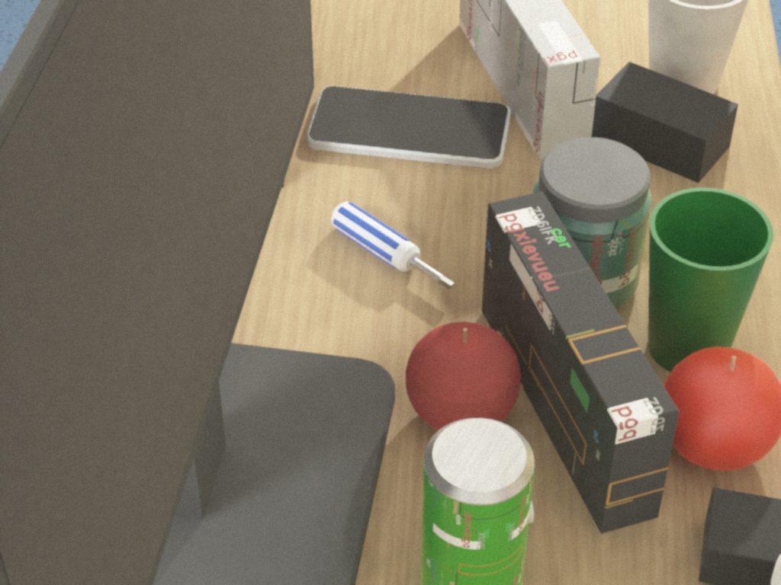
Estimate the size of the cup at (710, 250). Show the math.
Physical size ≈ 9.5 cm
Endpoints: (709, 347), (711, 188)
Size in the image = √((711 - 709)² + (347 - 188)²) = 159 px
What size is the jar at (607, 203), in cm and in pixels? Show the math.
Physical size ≈ 8.5 cm
Endpoints: (564, 142), (643, 253)
Size in the image = √((643 - 564)² + (253 - 142)²) = 136 px
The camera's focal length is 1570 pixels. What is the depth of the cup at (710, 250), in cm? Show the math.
Depth = focal length · physical size / size in the image = 1570 · 9.5 / 159 = 93.8 cm
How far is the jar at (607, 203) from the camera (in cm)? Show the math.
Depth = focal length · physical size / size in the image = 1570 · 8.5 / 136 = 98.1 cm
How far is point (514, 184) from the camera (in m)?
1.095
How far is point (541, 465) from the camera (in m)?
0.918
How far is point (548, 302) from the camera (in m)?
0.881
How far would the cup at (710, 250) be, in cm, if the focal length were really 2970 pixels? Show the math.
Depth = focal length · physical size / size in the image = 2970 · 9.5 / 159 = 177.5 cm
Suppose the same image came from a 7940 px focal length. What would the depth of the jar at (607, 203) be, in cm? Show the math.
Depth = focal length · physical size / size in the image = 7940 · 8.5 / 136 = 496.2 cm
